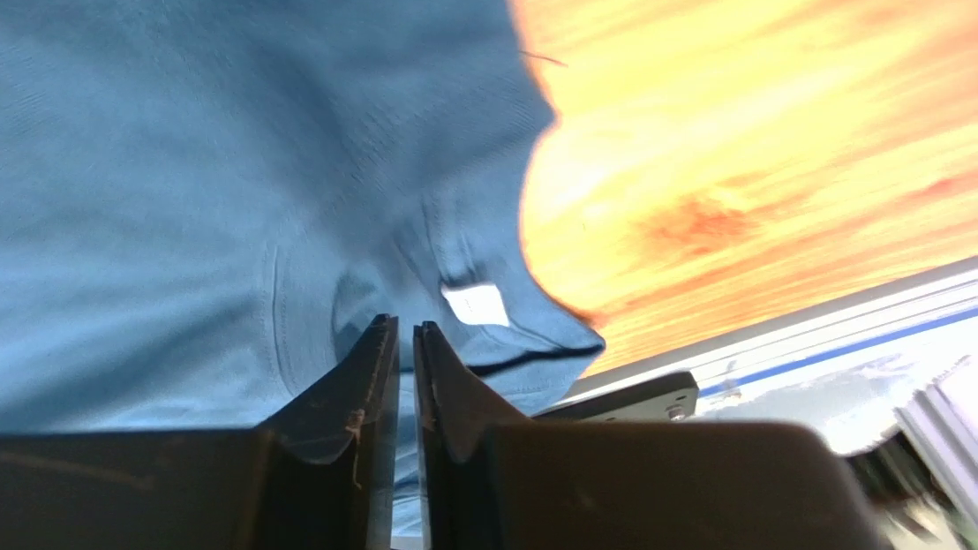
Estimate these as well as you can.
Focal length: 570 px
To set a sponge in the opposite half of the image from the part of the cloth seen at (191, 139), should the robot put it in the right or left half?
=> right
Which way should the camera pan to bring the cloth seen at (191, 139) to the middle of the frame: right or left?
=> left
